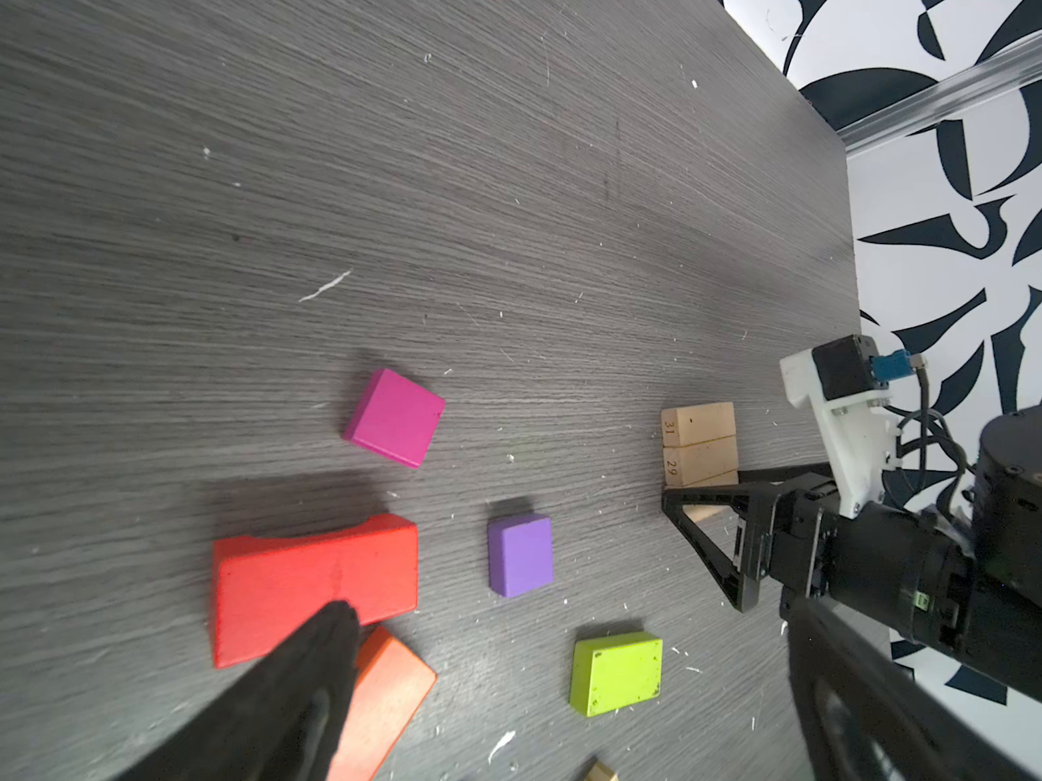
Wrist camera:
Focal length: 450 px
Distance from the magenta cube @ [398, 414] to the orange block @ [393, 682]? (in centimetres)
Looks like 9.7 centimetres.
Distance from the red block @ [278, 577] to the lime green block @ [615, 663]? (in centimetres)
Looks like 18.3 centimetres.
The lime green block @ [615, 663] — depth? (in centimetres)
The depth is 24.7 centimetres.
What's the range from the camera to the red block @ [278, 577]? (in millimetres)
About 140 millimetres from the camera.
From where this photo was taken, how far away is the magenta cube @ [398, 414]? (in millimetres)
The depth is 183 millimetres.
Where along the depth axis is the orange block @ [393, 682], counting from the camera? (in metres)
Looks like 0.171 metres.
